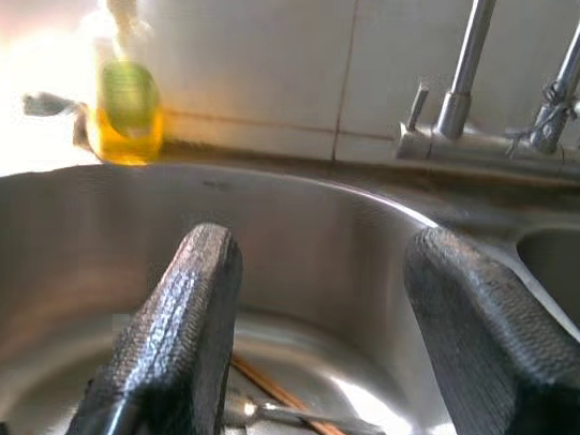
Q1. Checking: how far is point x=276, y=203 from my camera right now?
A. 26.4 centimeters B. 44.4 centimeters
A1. B

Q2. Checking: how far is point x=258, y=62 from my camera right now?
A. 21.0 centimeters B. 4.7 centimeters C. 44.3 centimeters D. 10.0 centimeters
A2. C

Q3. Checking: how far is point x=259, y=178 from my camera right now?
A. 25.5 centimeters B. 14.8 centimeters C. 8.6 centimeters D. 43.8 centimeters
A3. D

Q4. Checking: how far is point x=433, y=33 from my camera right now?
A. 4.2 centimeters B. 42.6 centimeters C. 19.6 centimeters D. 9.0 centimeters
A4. B

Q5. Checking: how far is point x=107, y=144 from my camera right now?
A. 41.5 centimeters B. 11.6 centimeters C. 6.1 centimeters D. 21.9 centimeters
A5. A

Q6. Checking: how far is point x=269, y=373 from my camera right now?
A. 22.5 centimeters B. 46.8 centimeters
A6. B

